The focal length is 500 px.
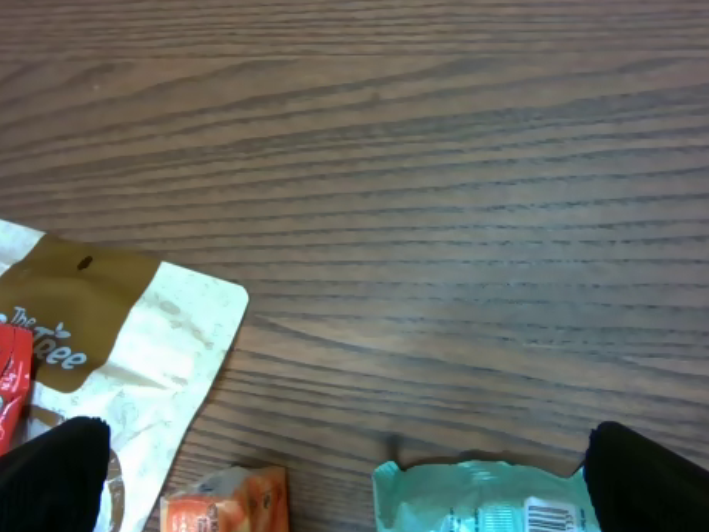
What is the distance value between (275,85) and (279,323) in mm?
110

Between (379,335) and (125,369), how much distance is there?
0.332 ft

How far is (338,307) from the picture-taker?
0.670ft

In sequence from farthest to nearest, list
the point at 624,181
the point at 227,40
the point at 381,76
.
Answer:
1. the point at 227,40
2. the point at 381,76
3. the point at 624,181

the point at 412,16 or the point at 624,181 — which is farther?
the point at 412,16

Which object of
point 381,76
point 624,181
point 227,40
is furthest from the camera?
point 227,40

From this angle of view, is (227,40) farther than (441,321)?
Yes

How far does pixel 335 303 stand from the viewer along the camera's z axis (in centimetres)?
20.5

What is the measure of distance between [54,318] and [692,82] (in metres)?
0.275

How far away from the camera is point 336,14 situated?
0.231m

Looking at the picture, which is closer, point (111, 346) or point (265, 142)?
point (111, 346)

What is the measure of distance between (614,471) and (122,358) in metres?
0.177

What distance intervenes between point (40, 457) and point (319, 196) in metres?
0.155

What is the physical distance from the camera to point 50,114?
25.5cm

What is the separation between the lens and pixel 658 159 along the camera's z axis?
19.0 cm

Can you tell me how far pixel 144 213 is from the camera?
23.1cm

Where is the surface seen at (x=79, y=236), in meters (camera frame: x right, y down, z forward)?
(-0.131, -0.014, 0.236)

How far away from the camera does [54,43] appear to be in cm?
26.3

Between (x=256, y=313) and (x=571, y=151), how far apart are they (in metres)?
0.143

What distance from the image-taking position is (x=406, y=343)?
0.196 m

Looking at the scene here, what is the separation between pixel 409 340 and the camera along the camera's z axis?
0.643 feet

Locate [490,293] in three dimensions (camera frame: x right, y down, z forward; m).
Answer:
(0.053, 0.011, 0.193)

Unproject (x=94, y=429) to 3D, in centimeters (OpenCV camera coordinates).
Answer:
(-4.8, 3.0, 9.1)
